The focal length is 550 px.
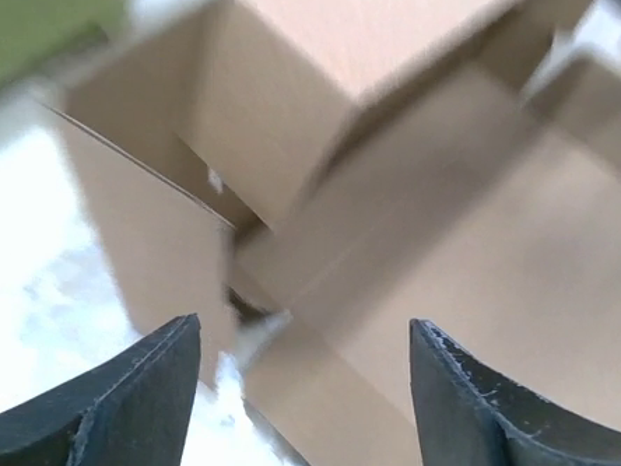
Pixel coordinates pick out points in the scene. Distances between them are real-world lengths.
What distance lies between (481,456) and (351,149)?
310mm

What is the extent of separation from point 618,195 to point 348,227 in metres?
0.20

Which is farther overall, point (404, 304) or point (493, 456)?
point (404, 304)

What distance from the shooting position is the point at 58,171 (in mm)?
341

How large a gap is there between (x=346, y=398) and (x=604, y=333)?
168 millimetres

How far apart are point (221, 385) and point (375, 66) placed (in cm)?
19.0

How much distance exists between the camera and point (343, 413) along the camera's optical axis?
0.934ft

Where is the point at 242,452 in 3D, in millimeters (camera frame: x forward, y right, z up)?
(270, -34, -109)

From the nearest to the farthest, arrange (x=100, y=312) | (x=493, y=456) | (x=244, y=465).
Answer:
(x=493, y=456) < (x=244, y=465) < (x=100, y=312)

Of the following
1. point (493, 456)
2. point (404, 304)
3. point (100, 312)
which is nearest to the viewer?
point (493, 456)

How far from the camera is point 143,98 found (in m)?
0.17

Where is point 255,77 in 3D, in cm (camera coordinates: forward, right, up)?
(17.4, -1.7, 4.9)

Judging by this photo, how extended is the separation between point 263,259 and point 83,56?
0.663ft

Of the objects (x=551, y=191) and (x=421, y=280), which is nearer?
(x=421, y=280)

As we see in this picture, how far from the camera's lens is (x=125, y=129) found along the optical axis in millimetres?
173

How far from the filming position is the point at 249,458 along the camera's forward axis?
0.882 feet

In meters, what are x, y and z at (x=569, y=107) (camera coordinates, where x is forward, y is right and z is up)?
(0.419, 0.204, 0.099)

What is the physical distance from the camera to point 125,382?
0.322ft

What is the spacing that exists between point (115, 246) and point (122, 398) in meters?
0.12

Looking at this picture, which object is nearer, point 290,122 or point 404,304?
point 290,122

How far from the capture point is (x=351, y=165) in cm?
37.0

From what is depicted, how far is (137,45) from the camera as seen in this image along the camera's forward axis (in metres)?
0.16

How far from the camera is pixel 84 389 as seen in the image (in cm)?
9.5
